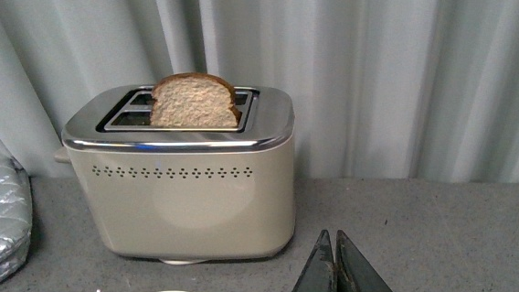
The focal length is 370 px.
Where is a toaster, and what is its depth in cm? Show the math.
Position in the image: (175, 195)
Opposite edges: (76, 174), (293, 172)
Size in pixels = √((293 − 76)² + (174 − 172)²) = 217 px
True size ≈ 23.8 cm
Depth = focal length × true size / size in pixels = 370 × 23.8 / 217 = 40.6 cm
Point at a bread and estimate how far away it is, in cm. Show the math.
Position in the image: (189, 99)
Opposite edges: (154, 100), (234, 100)
Size in pixels = 234 − 154 = 80 px
True size ≈ 8.9 cm
Depth = focal length × true size / size in pixels = 370 × 8.9 / 80 = 41.2 cm
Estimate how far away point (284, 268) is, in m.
0.46
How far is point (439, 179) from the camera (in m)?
0.66
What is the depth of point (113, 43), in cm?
50.0
